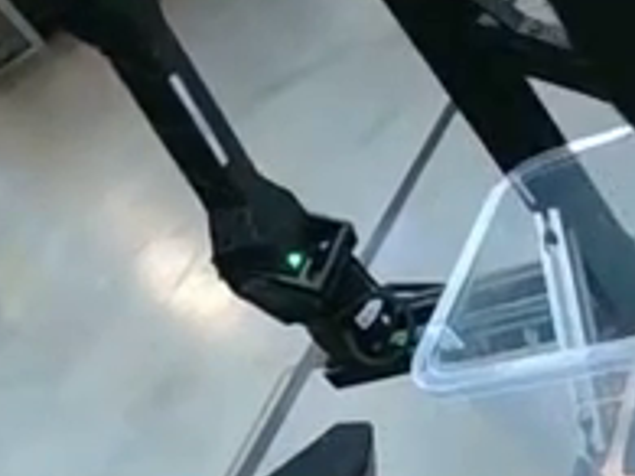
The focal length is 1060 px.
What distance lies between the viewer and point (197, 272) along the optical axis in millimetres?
3782

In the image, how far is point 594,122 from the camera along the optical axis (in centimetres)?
62.1

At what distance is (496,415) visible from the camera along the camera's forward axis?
1.729 ft

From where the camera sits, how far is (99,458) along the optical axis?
308.7cm

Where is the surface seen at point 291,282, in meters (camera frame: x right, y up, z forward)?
(-0.017, -0.035, 0.816)

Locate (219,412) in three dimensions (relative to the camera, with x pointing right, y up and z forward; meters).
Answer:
(-0.254, -0.473, 2.858)

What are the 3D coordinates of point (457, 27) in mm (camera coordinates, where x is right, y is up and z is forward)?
(82, 119, 601)

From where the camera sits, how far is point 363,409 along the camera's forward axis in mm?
2571

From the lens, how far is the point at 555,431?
1.723 feet

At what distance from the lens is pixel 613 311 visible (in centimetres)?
66.2

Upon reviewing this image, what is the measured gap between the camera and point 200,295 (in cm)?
359.9

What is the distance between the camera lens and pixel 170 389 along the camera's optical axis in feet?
10.399
